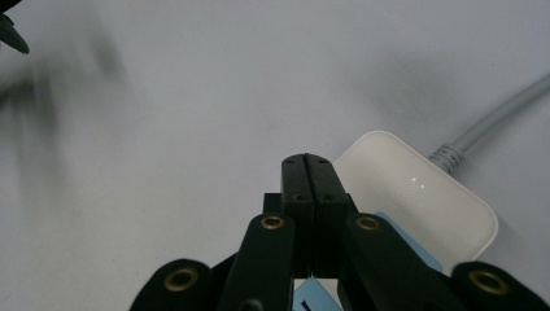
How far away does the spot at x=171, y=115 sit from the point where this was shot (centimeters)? 22.3 cm
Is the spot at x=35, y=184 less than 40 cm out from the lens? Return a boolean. True
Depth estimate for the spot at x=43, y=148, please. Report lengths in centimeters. 25.3 cm
